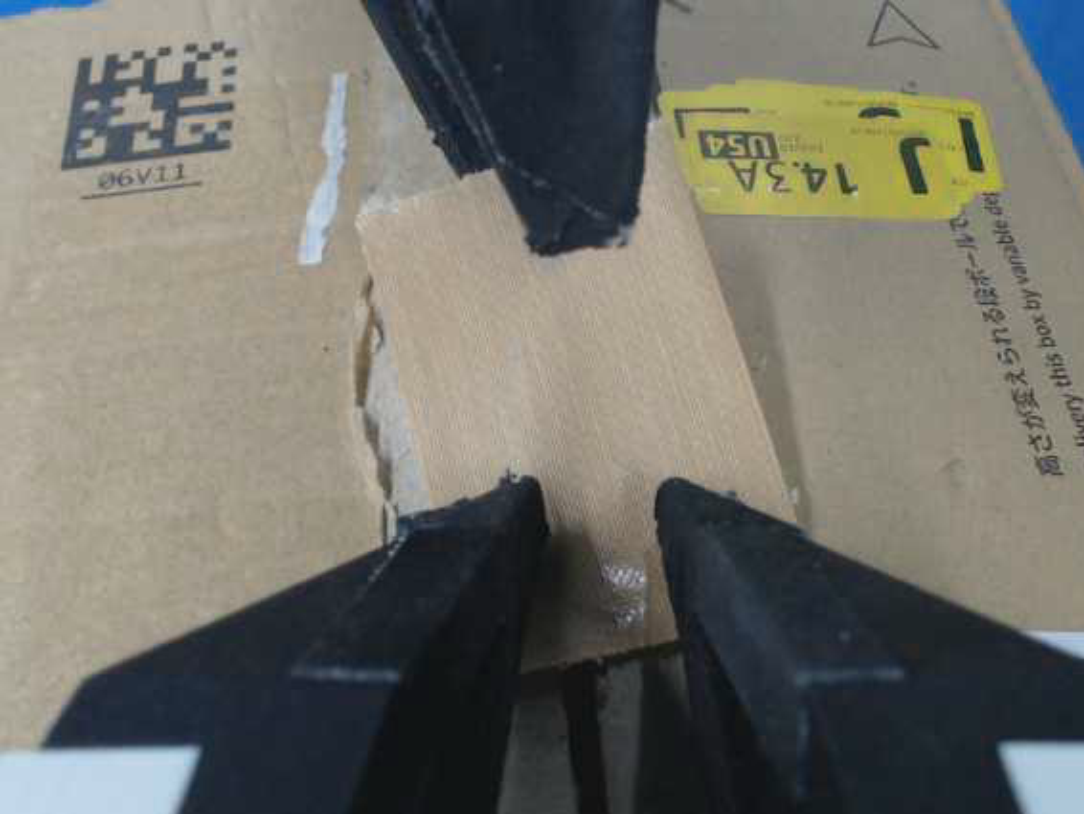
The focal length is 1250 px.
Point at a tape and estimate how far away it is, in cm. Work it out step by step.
Pixel: (554, 326)
Endpoints: (416, 458), (740, 351)
Apparent size = sqrt((740 - 416)**2 + (458 - 351)**2) = 341 px
Physical size ~ 4.9 cm
Depth = focal length * physical size / apparent size = 1250 * 4.9 / 341 = 18.0 cm
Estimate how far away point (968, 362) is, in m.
0.195
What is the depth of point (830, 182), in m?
0.217
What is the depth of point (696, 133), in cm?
22.1
